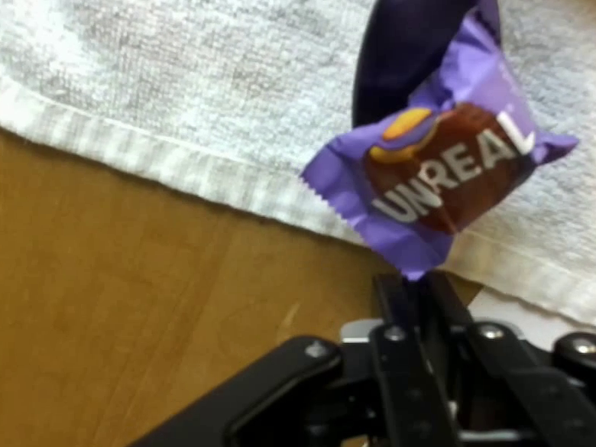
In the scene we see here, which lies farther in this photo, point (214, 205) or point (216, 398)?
point (214, 205)

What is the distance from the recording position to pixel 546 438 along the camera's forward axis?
0.277 feet

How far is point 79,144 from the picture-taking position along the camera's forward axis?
18.4cm

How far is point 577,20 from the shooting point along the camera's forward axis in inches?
6.39

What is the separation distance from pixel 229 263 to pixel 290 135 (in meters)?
0.05

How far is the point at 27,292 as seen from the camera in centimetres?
20.5

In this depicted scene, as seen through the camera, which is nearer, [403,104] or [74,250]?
[403,104]

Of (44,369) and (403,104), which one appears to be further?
(44,369)

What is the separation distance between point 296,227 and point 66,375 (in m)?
0.11

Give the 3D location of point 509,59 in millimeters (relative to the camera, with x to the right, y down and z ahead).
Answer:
(64, -49, 168)

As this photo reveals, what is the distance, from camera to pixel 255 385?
0.11 metres

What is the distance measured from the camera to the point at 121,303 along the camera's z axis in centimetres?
20.4

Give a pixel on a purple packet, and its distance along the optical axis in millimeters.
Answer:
(448, 169), 132 millimeters

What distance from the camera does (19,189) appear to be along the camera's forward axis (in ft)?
0.63

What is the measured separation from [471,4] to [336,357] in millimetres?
88

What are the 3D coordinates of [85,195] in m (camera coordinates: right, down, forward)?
(-0.072, -0.009, 0.192)

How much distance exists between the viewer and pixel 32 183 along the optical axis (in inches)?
7.57

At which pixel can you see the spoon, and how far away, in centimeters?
(405, 46), 13.9 centimeters
